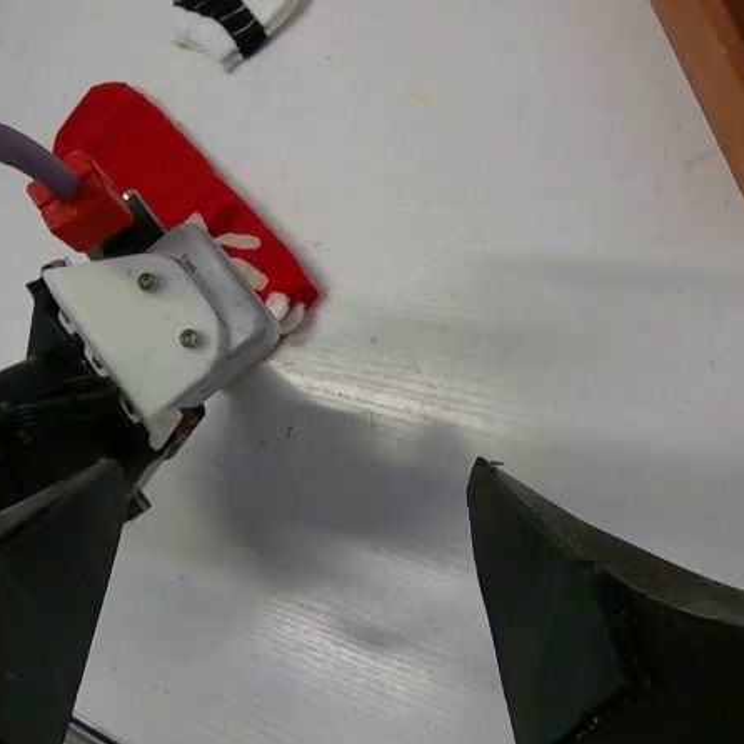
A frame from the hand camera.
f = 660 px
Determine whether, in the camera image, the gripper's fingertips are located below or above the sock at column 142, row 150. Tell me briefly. The gripper's fingertips appear below the sock at column 142, row 150 in the camera image.
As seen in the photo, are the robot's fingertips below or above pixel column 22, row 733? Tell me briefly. The robot's fingertips appear above pixel column 22, row 733 in the photo.
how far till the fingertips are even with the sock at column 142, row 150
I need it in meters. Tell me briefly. 0.309 m forward.
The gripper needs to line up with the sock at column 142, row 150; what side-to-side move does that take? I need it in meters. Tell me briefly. Just about 0.110 m to the left.
